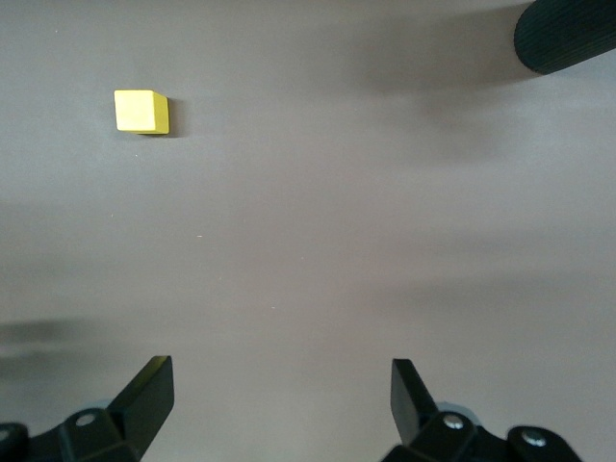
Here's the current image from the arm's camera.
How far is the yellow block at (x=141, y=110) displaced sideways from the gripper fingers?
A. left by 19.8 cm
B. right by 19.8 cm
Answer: A
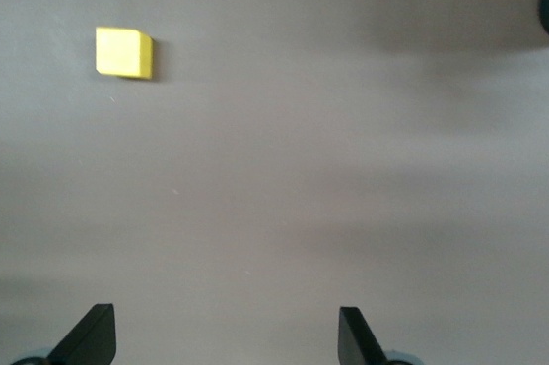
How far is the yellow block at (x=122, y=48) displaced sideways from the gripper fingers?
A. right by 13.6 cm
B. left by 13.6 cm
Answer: B
